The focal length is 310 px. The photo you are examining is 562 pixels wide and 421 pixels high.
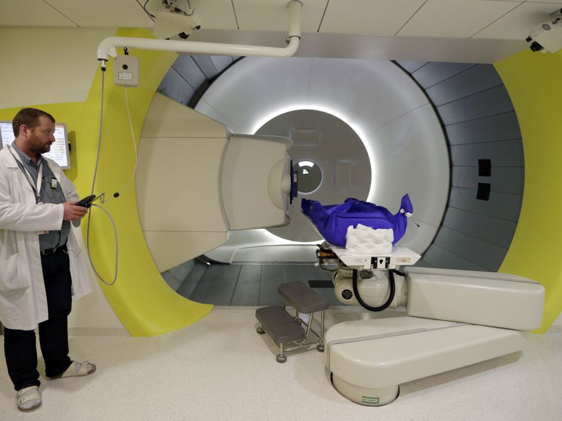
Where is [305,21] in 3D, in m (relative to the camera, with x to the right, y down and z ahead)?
(0.16, -1.26, 2.04)

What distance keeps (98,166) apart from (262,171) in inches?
48.5

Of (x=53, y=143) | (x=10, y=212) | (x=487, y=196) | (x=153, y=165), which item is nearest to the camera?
(x=10, y=212)

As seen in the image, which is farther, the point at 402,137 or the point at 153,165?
the point at 402,137

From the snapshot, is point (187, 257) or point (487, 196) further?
point (487, 196)

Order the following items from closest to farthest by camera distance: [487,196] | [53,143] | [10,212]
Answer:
[10,212] → [53,143] → [487,196]

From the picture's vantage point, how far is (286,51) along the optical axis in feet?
6.23

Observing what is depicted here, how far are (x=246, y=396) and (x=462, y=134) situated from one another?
3.50m

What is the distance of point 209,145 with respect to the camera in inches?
96.4

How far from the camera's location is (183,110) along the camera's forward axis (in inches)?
96.0

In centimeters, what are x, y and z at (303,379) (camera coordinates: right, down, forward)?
(14, 100, 182)

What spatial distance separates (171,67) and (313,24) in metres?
1.58

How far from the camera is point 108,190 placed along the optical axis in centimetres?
212

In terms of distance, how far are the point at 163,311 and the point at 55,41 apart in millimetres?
2052

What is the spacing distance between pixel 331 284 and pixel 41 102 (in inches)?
117

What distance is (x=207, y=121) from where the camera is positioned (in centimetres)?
247

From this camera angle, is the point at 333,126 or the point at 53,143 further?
the point at 333,126

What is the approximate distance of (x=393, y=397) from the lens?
1.66 metres

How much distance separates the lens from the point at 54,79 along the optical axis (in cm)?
207

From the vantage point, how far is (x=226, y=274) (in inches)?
143

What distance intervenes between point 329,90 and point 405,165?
4.27ft

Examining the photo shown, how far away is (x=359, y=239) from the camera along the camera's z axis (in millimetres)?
1677

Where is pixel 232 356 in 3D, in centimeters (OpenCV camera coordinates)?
(-32, 97, 204)
